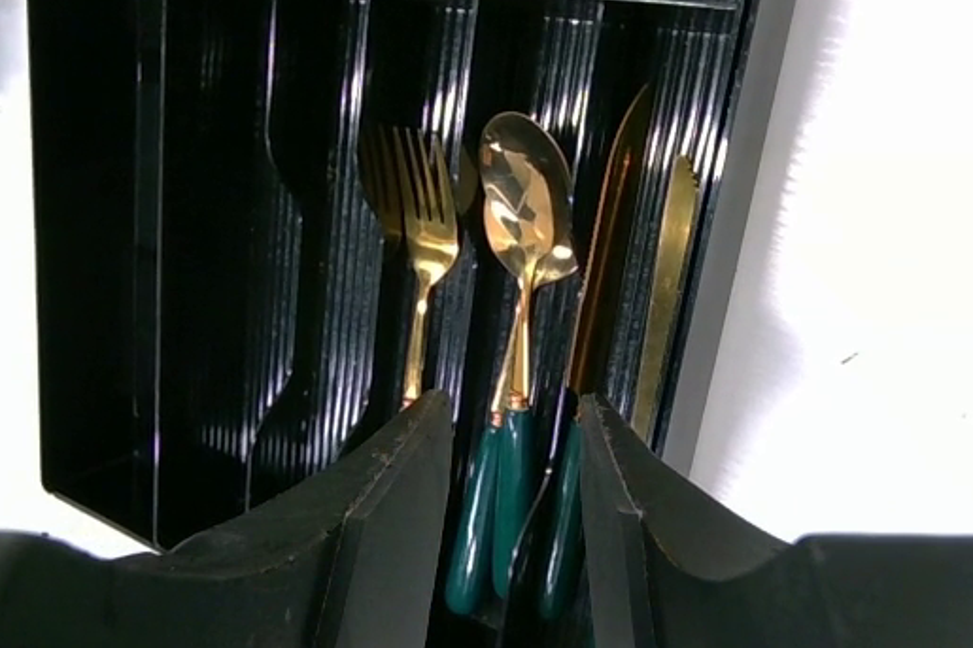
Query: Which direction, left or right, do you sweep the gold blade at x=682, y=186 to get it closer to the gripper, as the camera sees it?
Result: Left
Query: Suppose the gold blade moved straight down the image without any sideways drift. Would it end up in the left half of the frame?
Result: No
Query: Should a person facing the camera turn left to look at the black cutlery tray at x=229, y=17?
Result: No
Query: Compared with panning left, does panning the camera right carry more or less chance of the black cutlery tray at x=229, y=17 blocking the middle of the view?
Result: Less
